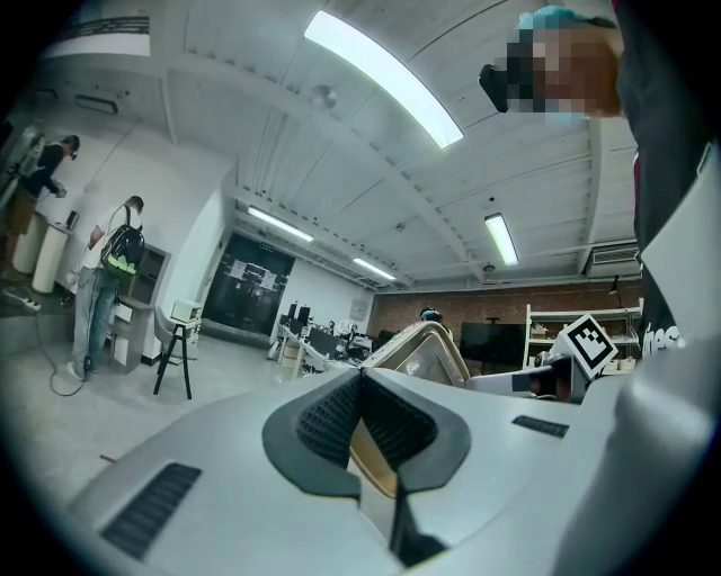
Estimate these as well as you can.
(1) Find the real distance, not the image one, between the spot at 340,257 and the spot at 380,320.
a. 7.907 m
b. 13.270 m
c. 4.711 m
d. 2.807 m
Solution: d
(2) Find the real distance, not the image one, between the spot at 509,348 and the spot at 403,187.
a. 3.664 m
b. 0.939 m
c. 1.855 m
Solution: a
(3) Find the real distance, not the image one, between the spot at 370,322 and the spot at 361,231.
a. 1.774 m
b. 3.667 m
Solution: b
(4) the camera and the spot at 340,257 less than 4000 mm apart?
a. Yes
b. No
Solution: b
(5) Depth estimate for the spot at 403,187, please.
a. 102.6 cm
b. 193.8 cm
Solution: b
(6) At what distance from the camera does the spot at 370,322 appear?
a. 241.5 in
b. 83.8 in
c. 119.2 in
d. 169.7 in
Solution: a
